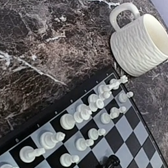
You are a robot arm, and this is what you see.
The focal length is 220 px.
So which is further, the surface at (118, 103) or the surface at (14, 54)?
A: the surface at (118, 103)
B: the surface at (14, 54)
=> A
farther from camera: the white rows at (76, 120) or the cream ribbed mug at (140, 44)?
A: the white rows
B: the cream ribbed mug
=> B
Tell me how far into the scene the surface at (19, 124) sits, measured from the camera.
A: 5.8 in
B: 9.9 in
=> B
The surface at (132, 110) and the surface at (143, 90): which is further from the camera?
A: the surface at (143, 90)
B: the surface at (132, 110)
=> A
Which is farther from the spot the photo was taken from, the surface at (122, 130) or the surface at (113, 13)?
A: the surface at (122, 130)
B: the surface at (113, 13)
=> B
